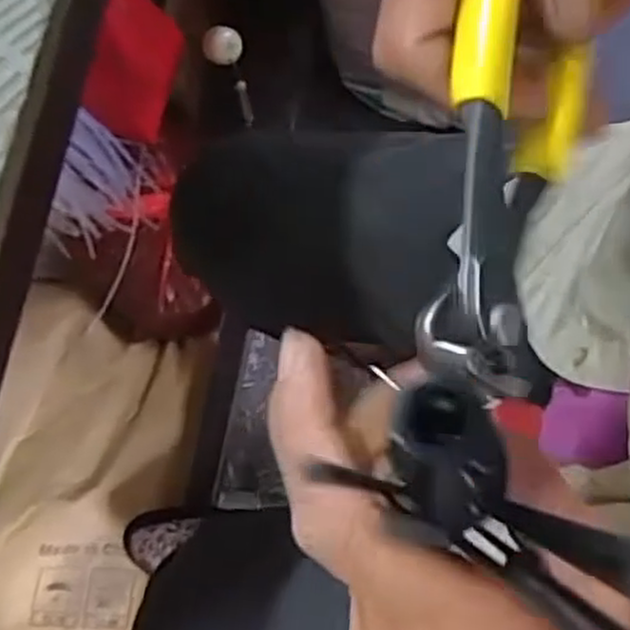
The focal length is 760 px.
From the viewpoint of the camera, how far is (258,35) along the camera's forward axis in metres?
1.102

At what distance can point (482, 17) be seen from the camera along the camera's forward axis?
17.1cm

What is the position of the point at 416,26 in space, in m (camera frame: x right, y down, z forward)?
(0.024, -0.067, 0.174)

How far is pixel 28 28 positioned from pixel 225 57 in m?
0.548

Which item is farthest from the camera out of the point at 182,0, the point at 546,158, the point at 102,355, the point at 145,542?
the point at 182,0

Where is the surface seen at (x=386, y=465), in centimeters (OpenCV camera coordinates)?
(1.7, 3.5, 18.0)

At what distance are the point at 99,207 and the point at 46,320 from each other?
219 mm

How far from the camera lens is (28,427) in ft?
3.063

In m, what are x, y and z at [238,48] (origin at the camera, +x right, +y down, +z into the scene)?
(-0.082, -0.286, 0.810)

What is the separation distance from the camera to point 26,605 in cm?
89.1

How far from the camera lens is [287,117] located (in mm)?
1155

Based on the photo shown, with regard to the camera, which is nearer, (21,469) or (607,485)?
(607,485)

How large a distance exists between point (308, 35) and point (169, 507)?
67.6 centimetres

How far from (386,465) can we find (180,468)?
0.730 meters

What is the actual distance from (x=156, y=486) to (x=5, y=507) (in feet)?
0.580

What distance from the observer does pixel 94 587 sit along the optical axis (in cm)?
90.0

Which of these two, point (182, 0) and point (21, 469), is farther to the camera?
point (182, 0)

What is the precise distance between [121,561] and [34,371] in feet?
0.837

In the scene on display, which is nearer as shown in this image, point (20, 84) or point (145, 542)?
point (20, 84)

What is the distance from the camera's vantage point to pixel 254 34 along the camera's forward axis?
3.617ft

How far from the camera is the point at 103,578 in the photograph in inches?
35.48

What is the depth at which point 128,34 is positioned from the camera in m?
0.733

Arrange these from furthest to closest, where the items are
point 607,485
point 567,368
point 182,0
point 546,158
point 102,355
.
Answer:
point 182,0 > point 102,355 > point 567,368 > point 607,485 > point 546,158
